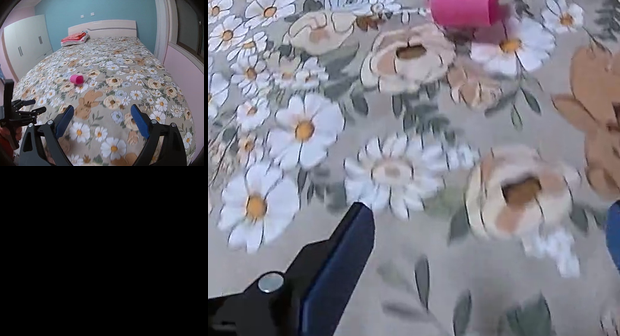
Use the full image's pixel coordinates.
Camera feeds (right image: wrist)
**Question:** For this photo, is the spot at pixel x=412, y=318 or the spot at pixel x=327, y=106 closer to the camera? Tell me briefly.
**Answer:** I'd say the spot at pixel x=412, y=318.

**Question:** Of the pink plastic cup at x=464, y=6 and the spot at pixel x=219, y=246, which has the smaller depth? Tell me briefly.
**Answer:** I'd say the spot at pixel x=219, y=246.

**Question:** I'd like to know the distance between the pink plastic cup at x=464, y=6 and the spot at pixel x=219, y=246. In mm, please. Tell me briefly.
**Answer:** Around 291 millimeters, point to point.

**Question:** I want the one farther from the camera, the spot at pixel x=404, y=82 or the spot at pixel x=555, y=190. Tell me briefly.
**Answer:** the spot at pixel x=404, y=82

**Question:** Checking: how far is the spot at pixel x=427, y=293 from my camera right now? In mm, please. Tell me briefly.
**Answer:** About 215 millimeters from the camera.

